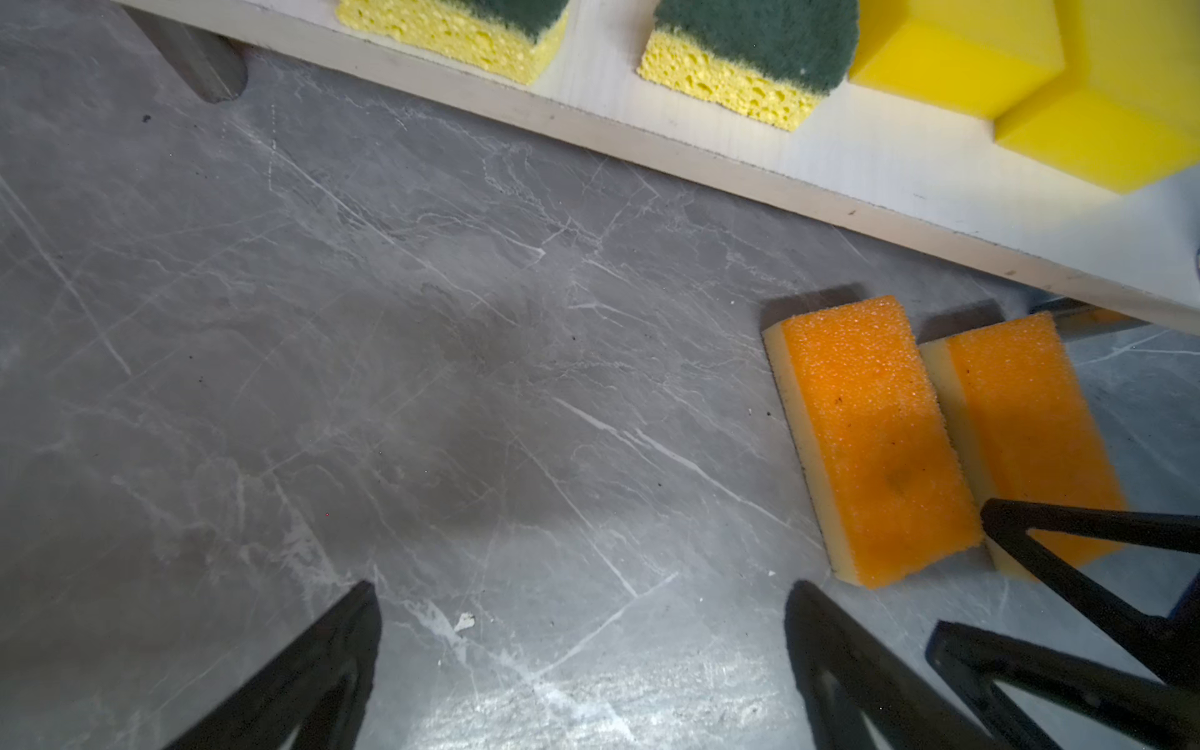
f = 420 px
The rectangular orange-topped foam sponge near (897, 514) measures 7 centimeters across.
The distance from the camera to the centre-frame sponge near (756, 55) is 14 centimeters.
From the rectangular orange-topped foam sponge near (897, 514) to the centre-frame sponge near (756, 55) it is 19 centimeters.
